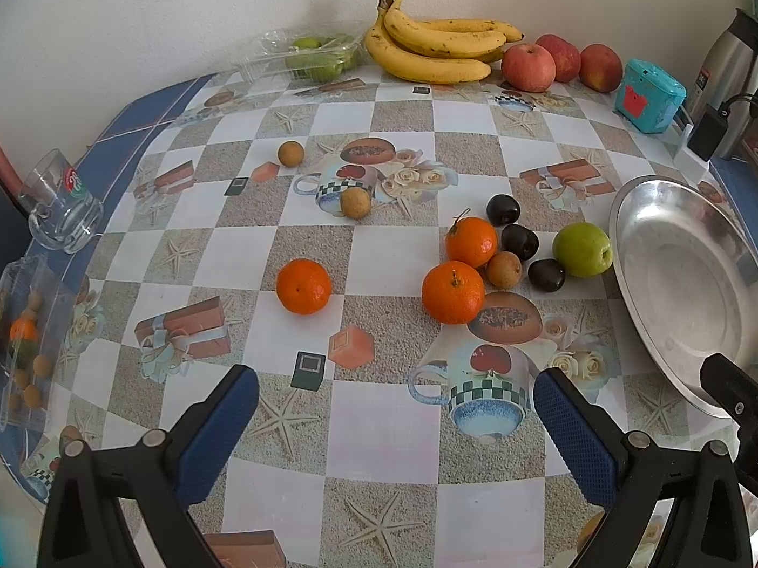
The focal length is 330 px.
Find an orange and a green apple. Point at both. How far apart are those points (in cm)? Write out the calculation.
Orange: at (302, 281), depth ≈ 20.2 cm
Green apple: at (581, 247), depth ≈ 19.5 cm
Offset in the image plane ≈ 18.3 cm
Depth offset = 20.2 - 19.5 = 0.7 cm
Total distance = √(offset in the image plane² + depth offset²) = √(18.3² + 0.7²) = 18.3 cm
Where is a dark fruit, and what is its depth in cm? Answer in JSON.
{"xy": [545, 273], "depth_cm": 21.0}
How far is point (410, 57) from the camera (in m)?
0.35
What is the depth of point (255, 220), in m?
0.27
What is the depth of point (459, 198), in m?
0.27
